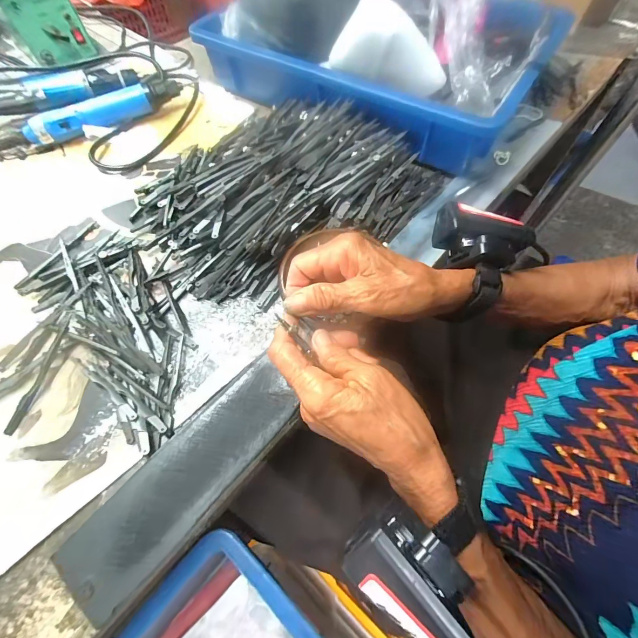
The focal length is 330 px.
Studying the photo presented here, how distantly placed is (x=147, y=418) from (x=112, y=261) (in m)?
0.182

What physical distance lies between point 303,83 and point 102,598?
0.513 meters

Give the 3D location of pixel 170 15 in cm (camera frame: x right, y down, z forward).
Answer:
(-33.7, -69.0, 75.3)

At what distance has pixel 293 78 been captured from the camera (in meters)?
0.398

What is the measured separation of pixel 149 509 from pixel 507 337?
1.191 feet

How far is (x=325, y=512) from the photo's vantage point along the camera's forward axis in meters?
0.290

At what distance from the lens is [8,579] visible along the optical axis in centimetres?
23.2

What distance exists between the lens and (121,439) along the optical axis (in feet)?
0.903

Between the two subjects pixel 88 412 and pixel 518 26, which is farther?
pixel 518 26

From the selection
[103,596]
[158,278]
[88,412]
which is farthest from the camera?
[158,278]

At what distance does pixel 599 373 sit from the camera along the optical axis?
0.218 metres

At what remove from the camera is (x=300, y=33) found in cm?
38.2

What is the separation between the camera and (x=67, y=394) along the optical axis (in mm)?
294

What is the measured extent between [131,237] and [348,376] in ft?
1.013

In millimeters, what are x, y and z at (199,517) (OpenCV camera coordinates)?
(-86, 142, 238)

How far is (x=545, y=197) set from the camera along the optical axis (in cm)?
68.2

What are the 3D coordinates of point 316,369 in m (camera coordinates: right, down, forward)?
(-0.002, 0.030, 0.198)

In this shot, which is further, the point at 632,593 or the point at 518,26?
the point at 518,26

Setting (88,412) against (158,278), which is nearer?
(88,412)

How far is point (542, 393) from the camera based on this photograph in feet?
0.861

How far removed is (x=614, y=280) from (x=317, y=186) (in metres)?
0.281

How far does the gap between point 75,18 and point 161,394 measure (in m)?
0.605

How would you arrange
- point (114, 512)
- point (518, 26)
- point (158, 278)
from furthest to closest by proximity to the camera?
1. point (518, 26)
2. point (158, 278)
3. point (114, 512)
